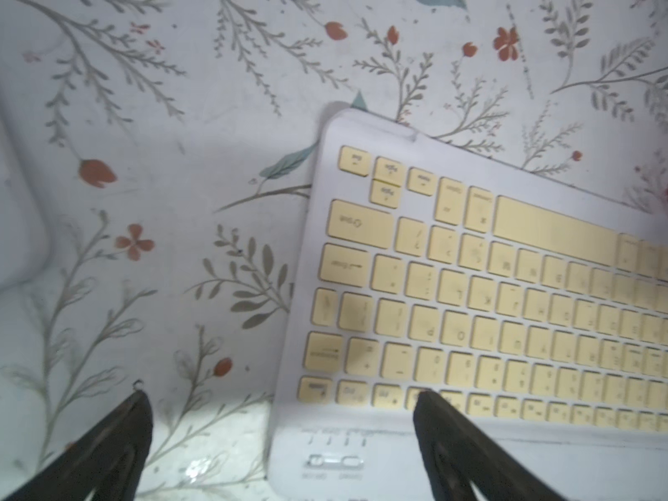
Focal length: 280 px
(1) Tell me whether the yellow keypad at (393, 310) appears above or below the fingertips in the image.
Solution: above
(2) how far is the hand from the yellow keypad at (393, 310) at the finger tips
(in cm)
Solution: 5
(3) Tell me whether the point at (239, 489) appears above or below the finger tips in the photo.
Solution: below
